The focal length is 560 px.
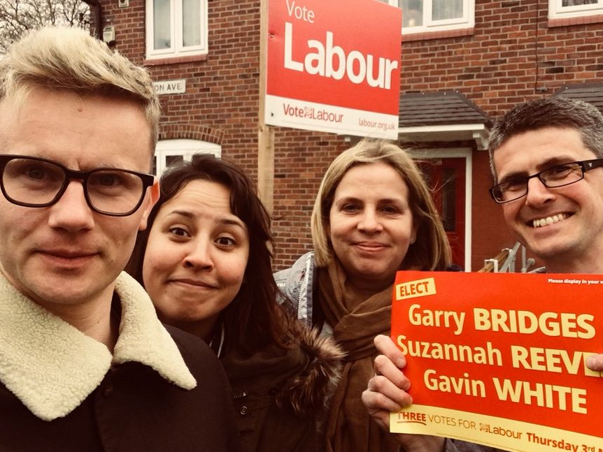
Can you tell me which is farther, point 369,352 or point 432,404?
point 369,352

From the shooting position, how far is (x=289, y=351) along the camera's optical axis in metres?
1.93

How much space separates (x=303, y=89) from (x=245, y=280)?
7.95 ft

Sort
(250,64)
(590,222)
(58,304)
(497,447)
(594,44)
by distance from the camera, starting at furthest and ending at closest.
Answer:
(250,64), (594,44), (590,222), (497,447), (58,304)

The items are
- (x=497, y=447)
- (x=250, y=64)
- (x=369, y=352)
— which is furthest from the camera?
(x=250, y=64)

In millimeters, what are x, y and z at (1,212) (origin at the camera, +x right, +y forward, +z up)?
(-567, 1047, 25)

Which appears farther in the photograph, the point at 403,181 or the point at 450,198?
the point at 450,198

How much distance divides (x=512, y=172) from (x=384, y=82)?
331cm

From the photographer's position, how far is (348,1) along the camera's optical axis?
4.70 meters

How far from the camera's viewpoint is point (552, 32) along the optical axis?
7850mm

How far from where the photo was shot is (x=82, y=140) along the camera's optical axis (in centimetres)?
107

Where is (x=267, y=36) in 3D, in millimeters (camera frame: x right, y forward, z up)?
(-239, 3895, 1333)

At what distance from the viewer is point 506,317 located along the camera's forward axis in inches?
59.8

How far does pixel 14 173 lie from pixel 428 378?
1.20 m

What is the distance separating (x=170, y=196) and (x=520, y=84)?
23.9 feet

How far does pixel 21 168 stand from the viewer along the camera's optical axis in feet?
3.44

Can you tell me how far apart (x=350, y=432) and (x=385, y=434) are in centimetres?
14

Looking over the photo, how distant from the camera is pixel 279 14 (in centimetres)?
402

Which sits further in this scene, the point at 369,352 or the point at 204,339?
the point at 369,352

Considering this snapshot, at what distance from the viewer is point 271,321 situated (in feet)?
6.56

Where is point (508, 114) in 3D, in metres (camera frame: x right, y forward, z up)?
(0.72, 1.94, 0.39)

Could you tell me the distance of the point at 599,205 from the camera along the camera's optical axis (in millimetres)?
1799

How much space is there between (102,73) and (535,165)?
1372 mm
